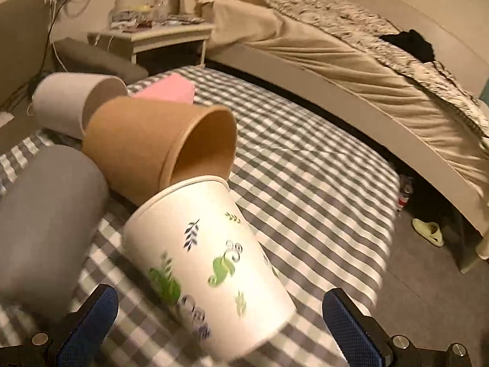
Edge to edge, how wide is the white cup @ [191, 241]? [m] About 0.055 meters
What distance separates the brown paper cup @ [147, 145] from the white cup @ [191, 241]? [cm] About 6.1 centimeters
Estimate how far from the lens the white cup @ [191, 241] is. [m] About 0.107 meters
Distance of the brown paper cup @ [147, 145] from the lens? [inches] About 5.0 inches
